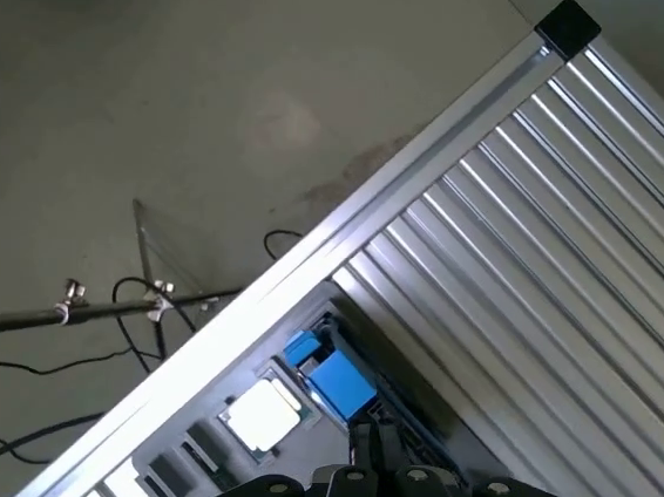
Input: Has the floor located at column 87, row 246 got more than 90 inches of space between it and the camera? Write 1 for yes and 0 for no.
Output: 0
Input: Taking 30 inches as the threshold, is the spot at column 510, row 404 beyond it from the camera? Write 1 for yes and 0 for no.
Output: 0
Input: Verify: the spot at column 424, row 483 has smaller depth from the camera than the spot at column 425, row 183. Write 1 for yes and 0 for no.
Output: 1
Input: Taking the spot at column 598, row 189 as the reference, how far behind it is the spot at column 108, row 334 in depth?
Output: approx. 33 inches
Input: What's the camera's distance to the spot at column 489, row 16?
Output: approx. 50 inches
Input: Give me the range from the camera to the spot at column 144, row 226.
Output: approx. 48 inches
